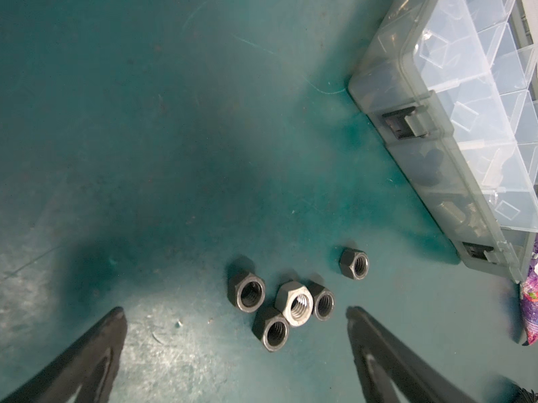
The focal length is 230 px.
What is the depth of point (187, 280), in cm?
12.8
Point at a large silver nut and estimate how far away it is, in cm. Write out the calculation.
Pixel: (294, 300)
Edges: (281, 286), (308, 318)
Apparent size = sqrt((308 - 281)**2 + (318 - 286)**2) = 42 px
Actual size ~ 2.8 cm
Depth = focal length * actual size / apparent size = 230 * 2.8 / 42 = 15.3 cm
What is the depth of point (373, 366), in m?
0.079
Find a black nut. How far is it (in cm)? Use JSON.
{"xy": [323, 296], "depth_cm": 17.0}
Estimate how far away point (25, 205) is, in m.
0.096
